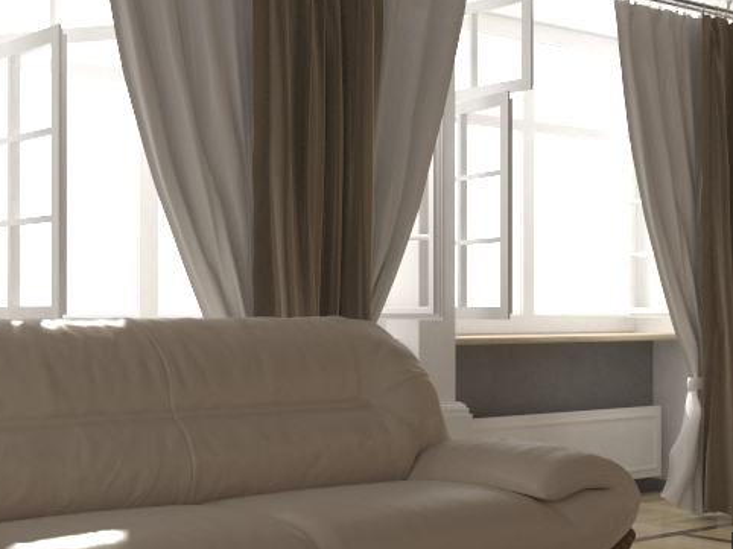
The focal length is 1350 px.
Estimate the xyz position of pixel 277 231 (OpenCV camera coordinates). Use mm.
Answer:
(-286, -136, 4320)

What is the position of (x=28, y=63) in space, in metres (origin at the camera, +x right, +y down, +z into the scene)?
(-1.21, -0.75, 4.81)

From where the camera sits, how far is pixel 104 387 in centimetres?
318

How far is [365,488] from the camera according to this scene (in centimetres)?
327

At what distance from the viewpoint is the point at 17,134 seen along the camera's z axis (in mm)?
4398

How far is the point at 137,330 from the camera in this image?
133 inches

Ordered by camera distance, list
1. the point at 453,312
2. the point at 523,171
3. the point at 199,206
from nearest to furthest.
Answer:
the point at 199,206
the point at 453,312
the point at 523,171

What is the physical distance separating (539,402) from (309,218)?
2294 millimetres

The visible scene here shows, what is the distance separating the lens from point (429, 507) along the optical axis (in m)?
3.10

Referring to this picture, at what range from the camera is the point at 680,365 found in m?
6.75

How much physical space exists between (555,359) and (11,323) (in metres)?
3.66

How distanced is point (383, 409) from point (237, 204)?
3.36ft

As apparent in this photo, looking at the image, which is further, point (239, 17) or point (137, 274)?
point (137, 274)

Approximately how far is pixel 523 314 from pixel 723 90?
54.1 inches

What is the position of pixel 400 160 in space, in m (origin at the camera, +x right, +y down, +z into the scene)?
(0.12, -0.40, 4.80)

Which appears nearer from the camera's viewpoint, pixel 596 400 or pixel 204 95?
pixel 204 95

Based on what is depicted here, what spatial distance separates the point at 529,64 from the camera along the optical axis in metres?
5.49

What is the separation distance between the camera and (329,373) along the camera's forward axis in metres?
3.63

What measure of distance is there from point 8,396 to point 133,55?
145 cm

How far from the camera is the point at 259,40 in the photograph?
436 centimetres

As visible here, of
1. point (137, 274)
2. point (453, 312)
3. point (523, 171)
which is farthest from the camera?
point (523, 171)

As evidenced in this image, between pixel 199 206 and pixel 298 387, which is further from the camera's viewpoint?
pixel 199 206

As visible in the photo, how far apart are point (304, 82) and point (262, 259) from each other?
1.98 feet
